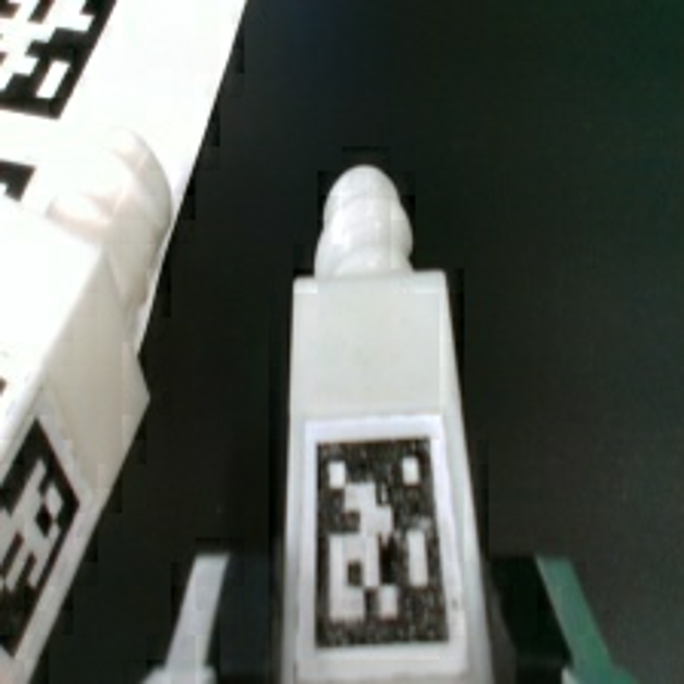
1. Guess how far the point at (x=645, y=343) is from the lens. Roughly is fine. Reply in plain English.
The point at (x=645, y=343) sits 5 inches from the camera.
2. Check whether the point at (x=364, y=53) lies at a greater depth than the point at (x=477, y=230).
Yes.
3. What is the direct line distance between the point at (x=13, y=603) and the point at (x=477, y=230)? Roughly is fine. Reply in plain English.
Between the point at (x=13, y=603) and the point at (x=477, y=230), the distance is 5 inches.
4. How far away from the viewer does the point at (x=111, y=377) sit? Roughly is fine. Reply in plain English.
The range from the camera to the point at (x=111, y=377) is 4 inches.
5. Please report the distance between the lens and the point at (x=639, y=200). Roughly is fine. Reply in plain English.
The depth of the point at (x=639, y=200) is 6 inches.
